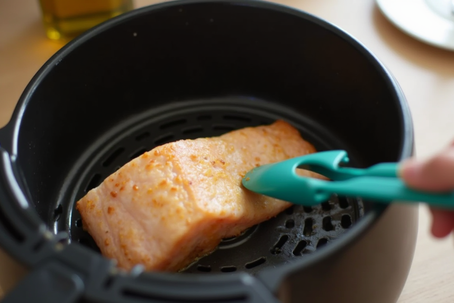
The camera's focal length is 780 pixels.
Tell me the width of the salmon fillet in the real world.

0.069 metres

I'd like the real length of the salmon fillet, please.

0.139 metres

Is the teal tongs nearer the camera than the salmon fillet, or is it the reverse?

the teal tongs

